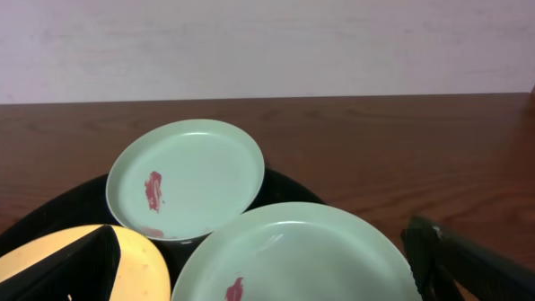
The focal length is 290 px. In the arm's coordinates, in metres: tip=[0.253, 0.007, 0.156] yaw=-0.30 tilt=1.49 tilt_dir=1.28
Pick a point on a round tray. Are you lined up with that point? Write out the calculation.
Round tray: at (22, 225)
Spot straight below the gripper: below the image
Gap right in the image: about -0.251 m
Gap up in the image: about 0.154 m
Image right, in the arm's axes = (cos(yaw), sin(yaw)) = (cos(-0.30), sin(-0.30)) = (0.955, -0.296)
Image up, in the arm's axes = (-sin(yaw), cos(yaw)) = (0.296, 0.955)
Move = gap right * image right + gap up * image up = -0.251 * (0.955, -0.296) + 0.154 * (0.296, 0.955) = (-0.194, 0.221) m
Target = tip + move = (0.253, 0.007) + (-0.194, 0.221) = (0.059, 0.228) m
Length of the move = sqrt((-0.194)^2 + 0.221^2) = 0.294 m
Lined up (within 0.02 m)? 0.294 >= 0.02, so no
